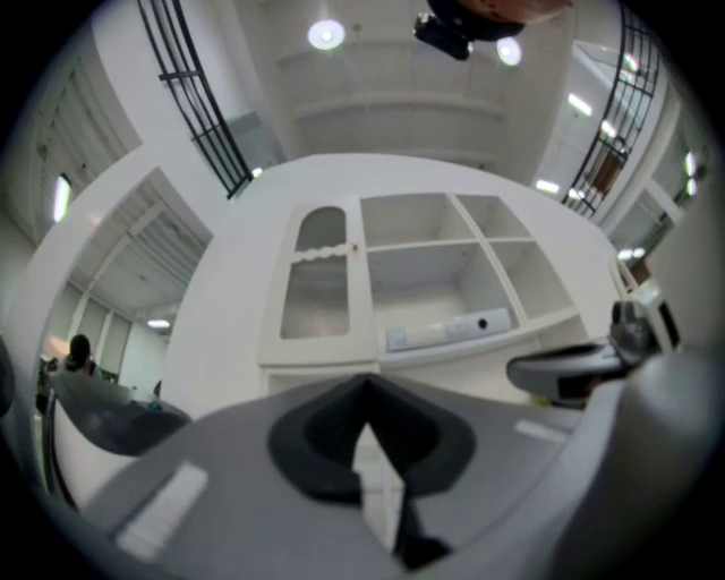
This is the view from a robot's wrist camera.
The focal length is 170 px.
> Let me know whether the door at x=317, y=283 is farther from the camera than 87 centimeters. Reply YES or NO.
NO
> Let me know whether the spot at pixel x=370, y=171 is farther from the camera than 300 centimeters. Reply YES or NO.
NO
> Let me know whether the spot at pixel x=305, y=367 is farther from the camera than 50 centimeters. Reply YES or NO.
NO
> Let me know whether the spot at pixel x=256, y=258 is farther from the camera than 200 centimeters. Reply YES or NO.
NO
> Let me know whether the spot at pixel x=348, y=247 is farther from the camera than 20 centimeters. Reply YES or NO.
YES
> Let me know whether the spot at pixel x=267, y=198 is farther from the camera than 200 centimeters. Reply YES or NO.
NO
